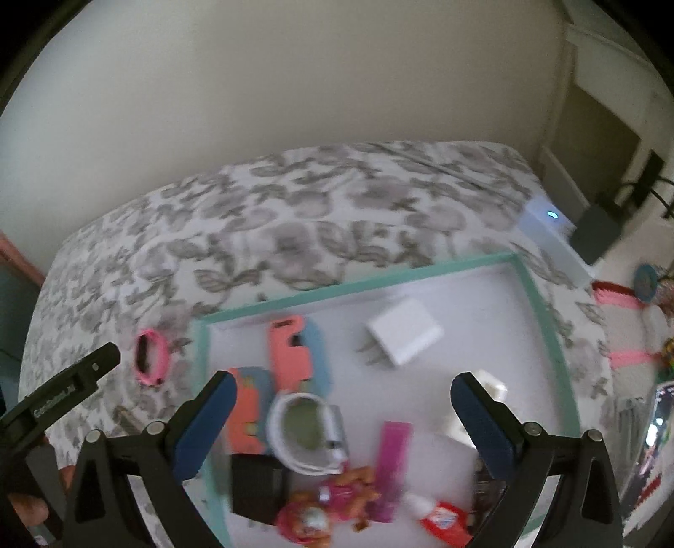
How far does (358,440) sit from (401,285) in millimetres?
127

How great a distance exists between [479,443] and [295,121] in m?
0.453

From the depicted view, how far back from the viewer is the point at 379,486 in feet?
0.473

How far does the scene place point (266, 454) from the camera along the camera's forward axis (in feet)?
0.517

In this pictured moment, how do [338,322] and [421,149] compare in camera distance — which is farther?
[421,149]

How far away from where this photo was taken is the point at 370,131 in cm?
36.2

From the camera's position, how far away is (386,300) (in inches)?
8.55

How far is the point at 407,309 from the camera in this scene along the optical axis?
18.5 centimetres

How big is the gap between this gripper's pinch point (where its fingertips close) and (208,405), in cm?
7.0

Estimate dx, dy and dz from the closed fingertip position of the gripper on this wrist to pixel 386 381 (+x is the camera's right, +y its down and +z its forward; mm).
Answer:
(33, 28, 59)

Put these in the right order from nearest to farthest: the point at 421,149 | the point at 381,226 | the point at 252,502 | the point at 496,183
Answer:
the point at 252,502 → the point at 381,226 → the point at 496,183 → the point at 421,149

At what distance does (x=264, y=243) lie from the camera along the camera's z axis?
0.263 metres

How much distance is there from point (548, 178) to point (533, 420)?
1.419 feet

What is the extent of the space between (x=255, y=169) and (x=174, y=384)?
1.044ft

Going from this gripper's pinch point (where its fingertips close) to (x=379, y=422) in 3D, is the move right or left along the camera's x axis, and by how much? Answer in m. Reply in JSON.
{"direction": "right", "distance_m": 0.027}

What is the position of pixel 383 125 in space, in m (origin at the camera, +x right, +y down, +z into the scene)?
(0.067, -0.279, 0.351)

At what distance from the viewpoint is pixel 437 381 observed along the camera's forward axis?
182 millimetres

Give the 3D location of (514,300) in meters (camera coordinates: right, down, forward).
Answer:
(0.158, 0.004, 0.200)

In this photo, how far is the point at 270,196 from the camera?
309 millimetres

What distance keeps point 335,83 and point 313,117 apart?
0.232 feet

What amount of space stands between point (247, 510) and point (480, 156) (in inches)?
19.10

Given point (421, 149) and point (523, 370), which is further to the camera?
point (421, 149)

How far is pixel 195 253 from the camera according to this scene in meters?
0.280

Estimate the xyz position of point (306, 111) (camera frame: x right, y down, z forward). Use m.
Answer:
(-0.057, -0.295, 0.333)

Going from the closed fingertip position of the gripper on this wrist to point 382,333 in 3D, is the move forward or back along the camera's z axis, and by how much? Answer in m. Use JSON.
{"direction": "forward", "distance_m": 0.051}

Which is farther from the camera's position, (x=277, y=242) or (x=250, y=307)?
(x=277, y=242)

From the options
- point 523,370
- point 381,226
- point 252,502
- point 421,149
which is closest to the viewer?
point 252,502
